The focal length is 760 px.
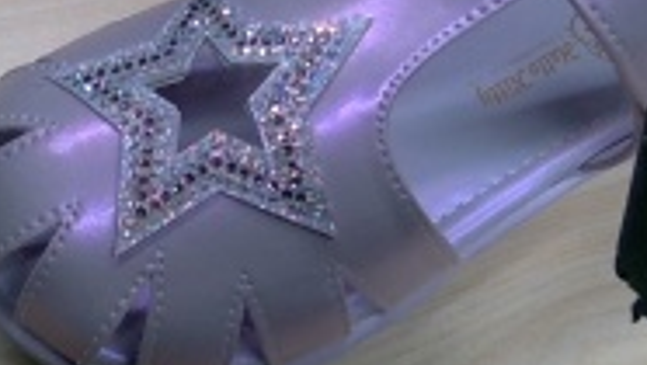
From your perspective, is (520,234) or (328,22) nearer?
(328,22)

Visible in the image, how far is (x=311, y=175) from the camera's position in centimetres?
11.7

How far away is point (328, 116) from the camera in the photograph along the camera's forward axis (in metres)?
0.117

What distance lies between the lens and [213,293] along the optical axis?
115 mm

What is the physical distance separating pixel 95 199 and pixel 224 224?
20mm

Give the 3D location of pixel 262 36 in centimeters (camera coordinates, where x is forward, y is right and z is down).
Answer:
(11.9, -1.0, -2.3)

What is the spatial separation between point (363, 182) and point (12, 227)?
0.054 m

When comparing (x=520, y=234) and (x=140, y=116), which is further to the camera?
(x=520, y=234)

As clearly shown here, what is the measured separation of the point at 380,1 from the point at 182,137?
0.124 feet

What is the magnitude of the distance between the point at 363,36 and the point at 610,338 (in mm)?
88

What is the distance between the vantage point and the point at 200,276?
0.373 feet

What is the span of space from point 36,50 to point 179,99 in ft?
0.221

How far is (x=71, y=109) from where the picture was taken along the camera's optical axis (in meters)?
0.113

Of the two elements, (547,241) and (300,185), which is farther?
(547,241)

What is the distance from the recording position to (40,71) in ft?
0.385

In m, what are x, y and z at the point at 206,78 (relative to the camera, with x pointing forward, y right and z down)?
(0.117, -0.018, -0.016)

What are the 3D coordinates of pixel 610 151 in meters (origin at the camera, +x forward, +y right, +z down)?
(0.148, 0.051, -0.006)

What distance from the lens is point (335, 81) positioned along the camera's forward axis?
4.62 inches

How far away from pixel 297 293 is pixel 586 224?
0.277 ft

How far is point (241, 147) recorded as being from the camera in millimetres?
115

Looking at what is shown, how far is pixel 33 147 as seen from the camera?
11.0 centimetres
